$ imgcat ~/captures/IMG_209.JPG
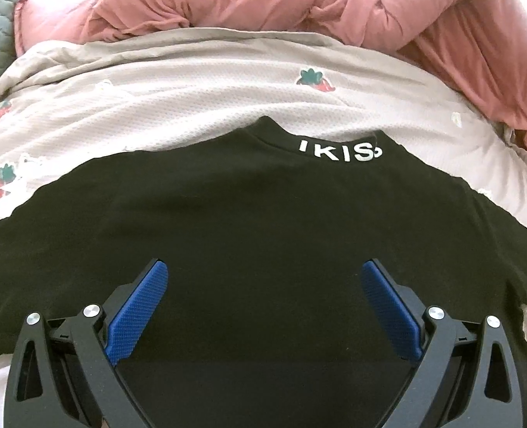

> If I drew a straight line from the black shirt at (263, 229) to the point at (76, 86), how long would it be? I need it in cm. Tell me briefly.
About 37.4 centimetres, straight-line.
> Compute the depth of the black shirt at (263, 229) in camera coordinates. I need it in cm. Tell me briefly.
About 15.8 centimetres from the camera.
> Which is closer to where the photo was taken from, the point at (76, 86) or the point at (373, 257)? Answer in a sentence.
The point at (373, 257) is closer to the camera.
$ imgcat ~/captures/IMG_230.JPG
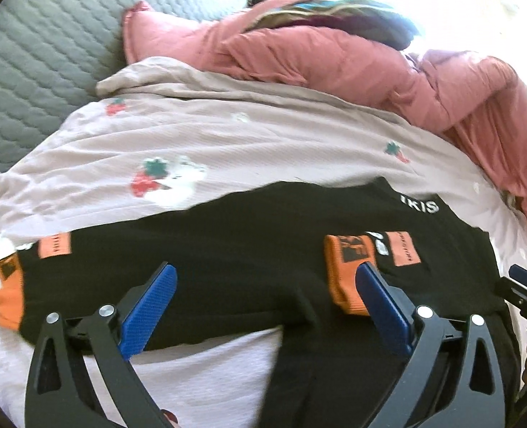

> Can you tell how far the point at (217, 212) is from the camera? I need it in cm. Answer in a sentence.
The camera is 22.0 centimetres from the point at (217, 212).
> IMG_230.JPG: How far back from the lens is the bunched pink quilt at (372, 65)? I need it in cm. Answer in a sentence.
I'd estimate 37.3 centimetres.
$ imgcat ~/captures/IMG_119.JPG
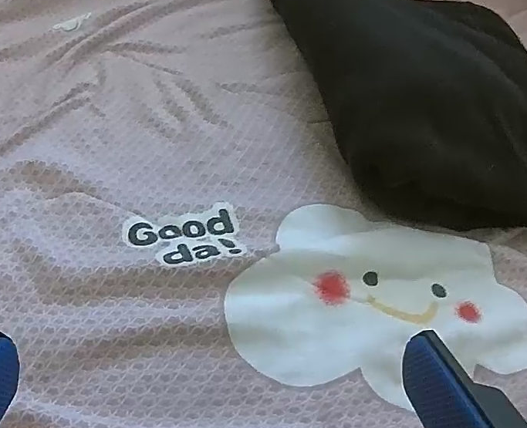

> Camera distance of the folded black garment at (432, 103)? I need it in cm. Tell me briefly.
About 21.9 centimetres.
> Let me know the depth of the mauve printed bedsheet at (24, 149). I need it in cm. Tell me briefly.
Depth: 21.8 centimetres.
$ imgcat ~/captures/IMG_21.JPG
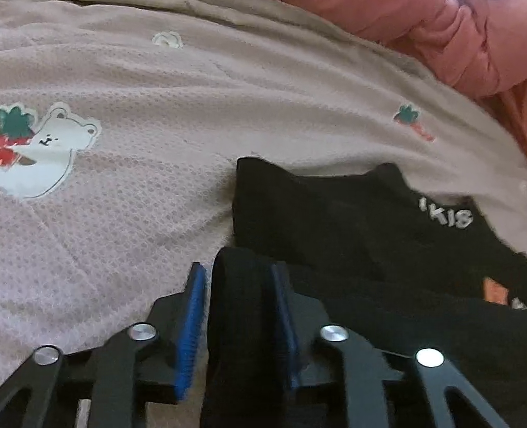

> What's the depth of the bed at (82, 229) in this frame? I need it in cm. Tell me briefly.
15.8 centimetres.
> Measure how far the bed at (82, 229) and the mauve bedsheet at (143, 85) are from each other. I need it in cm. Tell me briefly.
Looks like 14.0 centimetres.
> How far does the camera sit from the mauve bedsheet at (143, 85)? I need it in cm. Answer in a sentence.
It's 23.5 centimetres away.
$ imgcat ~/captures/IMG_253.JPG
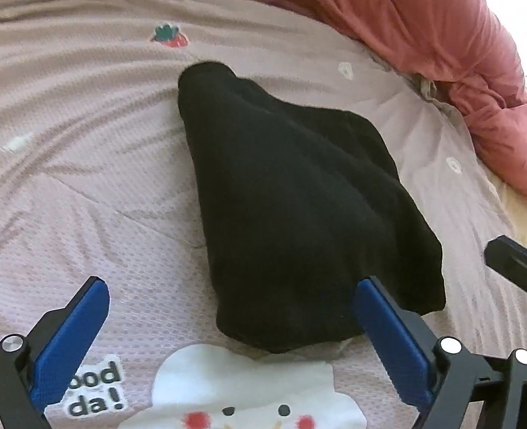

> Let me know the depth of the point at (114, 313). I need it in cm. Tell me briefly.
Somewhere near 15.9 centimetres.
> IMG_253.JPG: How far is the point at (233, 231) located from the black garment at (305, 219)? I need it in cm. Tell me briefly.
4.2 centimetres
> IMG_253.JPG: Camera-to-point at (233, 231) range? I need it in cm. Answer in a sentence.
The camera is 17.2 centimetres from the point at (233, 231).
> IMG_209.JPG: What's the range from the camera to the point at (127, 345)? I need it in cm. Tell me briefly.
Maybe 6.9 centimetres.
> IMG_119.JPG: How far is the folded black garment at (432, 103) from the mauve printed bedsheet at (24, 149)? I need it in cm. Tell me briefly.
20.6 centimetres
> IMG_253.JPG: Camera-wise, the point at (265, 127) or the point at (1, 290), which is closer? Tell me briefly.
The point at (1, 290).
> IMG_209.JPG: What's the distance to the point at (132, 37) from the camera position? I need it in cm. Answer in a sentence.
That's 28.7 centimetres.
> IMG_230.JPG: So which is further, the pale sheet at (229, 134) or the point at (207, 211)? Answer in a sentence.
The pale sheet at (229, 134), it's more distant.
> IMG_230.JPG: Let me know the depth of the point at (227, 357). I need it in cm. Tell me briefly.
Maybe 13.5 centimetres.
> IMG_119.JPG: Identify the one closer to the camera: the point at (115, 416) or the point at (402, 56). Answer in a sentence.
It's the point at (115, 416).
